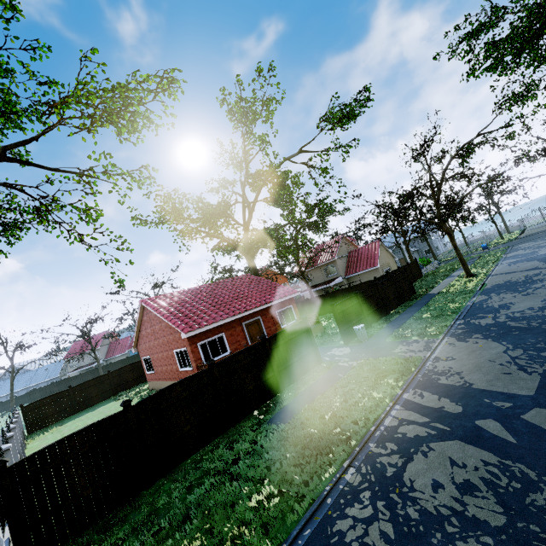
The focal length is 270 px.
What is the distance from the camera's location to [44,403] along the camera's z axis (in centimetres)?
2367

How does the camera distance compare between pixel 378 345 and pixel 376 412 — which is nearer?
pixel 376 412

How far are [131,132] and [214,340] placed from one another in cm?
1410

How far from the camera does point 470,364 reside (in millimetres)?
9008

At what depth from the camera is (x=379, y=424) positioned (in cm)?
753

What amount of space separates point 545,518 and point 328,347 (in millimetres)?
12771

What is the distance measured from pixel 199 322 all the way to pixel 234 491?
36.5 feet

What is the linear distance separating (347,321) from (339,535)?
12.6m

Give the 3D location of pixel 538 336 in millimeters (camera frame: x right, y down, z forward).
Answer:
(9012, 2155, 9258)

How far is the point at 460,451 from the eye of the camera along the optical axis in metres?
5.61

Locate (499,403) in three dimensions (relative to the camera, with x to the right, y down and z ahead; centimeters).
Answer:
(549, 317, 662)

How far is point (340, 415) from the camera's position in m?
8.52

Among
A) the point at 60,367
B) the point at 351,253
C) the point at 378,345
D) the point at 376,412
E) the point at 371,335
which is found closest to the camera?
the point at 376,412

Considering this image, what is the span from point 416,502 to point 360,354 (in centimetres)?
895

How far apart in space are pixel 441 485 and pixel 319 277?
123ft

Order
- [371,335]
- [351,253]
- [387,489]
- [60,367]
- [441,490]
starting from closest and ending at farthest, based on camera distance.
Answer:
[441,490] → [387,489] → [371,335] → [351,253] → [60,367]

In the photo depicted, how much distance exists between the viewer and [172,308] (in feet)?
62.0

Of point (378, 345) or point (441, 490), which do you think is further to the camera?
point (378, 345)

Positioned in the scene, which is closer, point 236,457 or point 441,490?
point 441,490

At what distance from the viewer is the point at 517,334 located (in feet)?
32.7

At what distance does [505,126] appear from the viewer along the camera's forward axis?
1939 cm

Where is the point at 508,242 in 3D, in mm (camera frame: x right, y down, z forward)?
(36993, -4767, 42969)

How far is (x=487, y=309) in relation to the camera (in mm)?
14062
